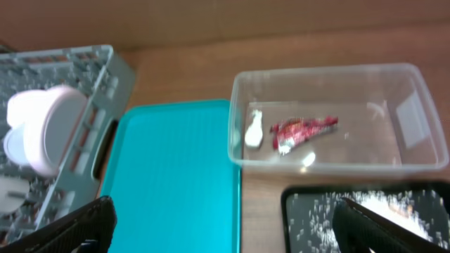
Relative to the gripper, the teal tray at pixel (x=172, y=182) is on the left.
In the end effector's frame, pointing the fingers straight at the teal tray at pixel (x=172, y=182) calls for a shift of 0.11 m to the left and 0.24 m down.
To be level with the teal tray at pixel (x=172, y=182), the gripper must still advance 0.32 m.
